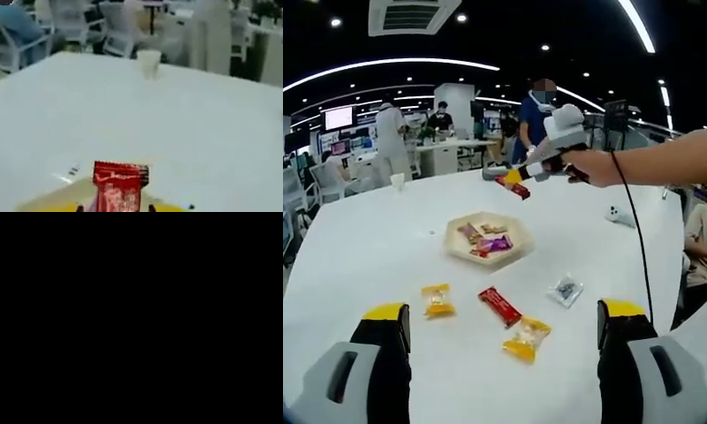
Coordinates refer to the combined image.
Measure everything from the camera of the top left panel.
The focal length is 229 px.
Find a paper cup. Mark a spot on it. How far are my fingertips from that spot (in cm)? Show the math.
Where the fingertips would meet: pixel (136, 192), depth ~ 12.8 cm
Paper cup: pixel (149, 63), depth ~ 69.4 cm
Ahead = object depth - fingertip depth = 69.4 - 12.8 = 56.6 cm
Right of the fingertips ~ 8.8 cm
Down from the fingertips ~ -16.8 cm
Total distance = sqrt(ahead**2 + right**2 + down**2) = sqrt(56.6**2 + 8.8**2 + (-16.8)**2) = 59.7 cm
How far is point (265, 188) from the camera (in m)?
0.304
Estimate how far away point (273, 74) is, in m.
2.067
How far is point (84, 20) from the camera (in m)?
2.221
